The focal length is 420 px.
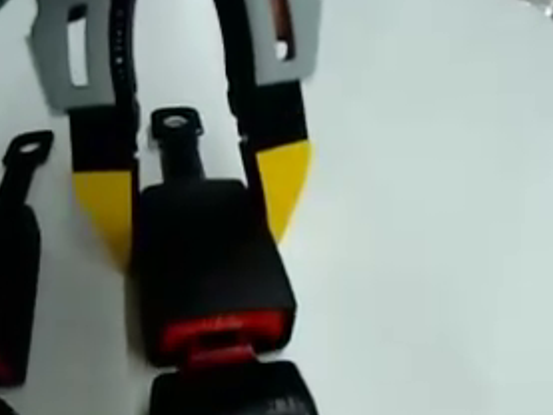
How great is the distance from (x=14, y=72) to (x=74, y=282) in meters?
0.227

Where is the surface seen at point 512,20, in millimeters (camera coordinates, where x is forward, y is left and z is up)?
(658, -451, 364)

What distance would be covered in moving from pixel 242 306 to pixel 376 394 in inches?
2.45

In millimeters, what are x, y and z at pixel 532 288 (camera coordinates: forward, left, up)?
(190, -135, -37)

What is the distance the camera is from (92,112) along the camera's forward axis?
0.125 meters

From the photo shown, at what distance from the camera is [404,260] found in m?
0.190

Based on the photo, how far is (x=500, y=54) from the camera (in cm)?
46.1

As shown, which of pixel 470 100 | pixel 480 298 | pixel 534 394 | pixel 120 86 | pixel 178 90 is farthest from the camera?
pixel 470 100

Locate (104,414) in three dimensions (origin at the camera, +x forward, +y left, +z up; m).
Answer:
(0.121, 0.057, -0.069)

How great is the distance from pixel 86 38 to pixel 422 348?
6.51 inches

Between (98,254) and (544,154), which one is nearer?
(98,254)

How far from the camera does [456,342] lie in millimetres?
162

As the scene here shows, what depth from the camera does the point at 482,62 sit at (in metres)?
0.417

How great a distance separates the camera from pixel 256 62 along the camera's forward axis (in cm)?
13.6

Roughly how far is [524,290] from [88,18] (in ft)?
0.727

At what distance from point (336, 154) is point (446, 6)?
517mm

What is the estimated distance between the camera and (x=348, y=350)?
0.502 ft

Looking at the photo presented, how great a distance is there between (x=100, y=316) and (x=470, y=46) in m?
0.490

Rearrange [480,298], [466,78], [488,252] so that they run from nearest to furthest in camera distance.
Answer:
1. [480,298]
2. [488,252]
3. [466,78]

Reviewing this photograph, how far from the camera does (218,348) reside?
127mm

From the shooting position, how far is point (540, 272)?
0.655ft

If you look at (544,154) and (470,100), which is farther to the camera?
(470,100)

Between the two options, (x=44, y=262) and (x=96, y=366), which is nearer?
(x=96, y=366)
